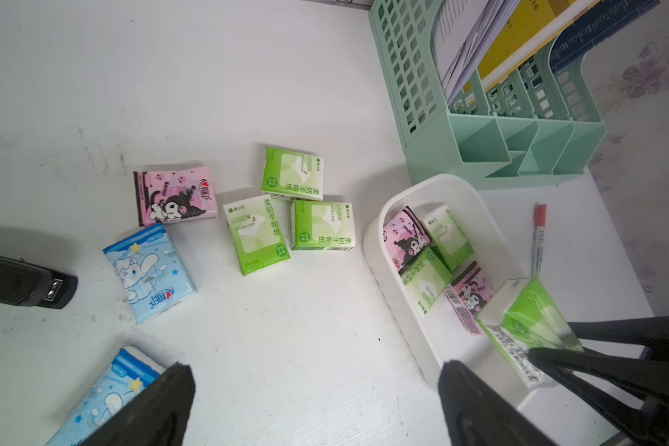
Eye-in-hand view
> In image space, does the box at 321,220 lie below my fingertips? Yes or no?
No
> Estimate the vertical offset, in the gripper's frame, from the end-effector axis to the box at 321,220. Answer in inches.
Down 2 in
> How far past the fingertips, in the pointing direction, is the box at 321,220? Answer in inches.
Approximately 8 in
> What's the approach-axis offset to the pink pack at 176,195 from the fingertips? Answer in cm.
Approximately 19 cm
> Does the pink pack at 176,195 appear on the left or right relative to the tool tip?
Left
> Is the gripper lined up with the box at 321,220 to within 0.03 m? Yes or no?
No
